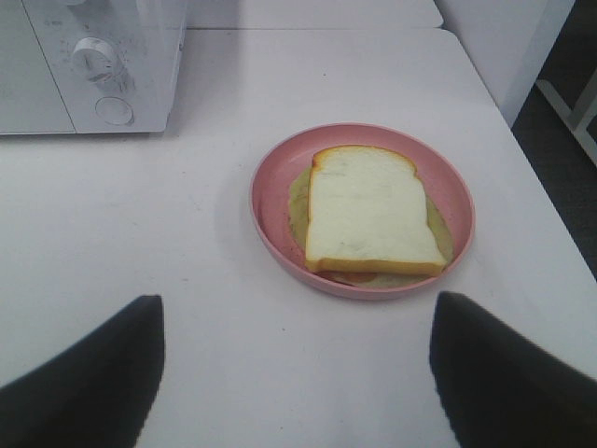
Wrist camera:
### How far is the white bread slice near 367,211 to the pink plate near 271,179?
11.7 centimetres.

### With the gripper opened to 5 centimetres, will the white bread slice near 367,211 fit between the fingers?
No.

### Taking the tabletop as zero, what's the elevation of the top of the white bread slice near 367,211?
5.3 centimetres.

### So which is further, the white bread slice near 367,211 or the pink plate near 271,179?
The pink plate.

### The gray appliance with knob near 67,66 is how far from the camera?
43.8 centimetres.

